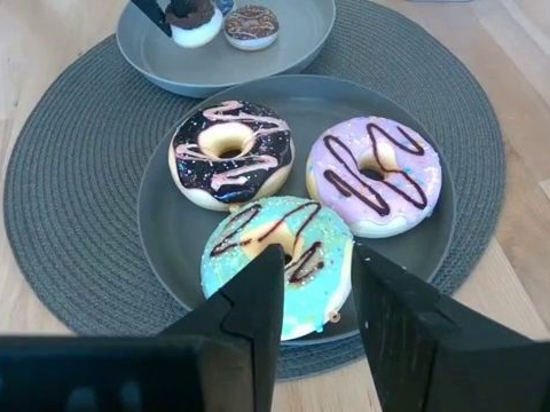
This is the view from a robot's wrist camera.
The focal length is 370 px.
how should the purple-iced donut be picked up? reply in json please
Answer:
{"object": "purple-iced donut", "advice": "grip it gently by its outer sides, avoid squeezing hard or smearing the icing, and lift it straight up"}
What's the z-distance of the green-iced donut at pixel (309,293) from the camera?
Answer:
About 17.3 cm.
Tell me how far into the scene pixel (382,134) sits, measured from the camera.
Answer:
About 23.2 cm.
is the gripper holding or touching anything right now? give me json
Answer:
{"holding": null, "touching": "unclear", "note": "the jaws are open in front of a donut, and it's hard to tell if they touch it"}
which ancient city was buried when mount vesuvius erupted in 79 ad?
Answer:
pompeii was buried by the eruption, along with nearby towns like herculaneum.
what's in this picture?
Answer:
a gripper is reaching toward a dark grey plate with three iced donuts on a round woven placemat, with another grey dish holding smaller treats behind it.
Has pixel (470,74) got more than 70 cm of space between it and the camera?
Answer:
No.
What's the distance between the green-iced donut at pixel (309,293) and pixel (335,239)?
Answer:
About 3.1 cm.
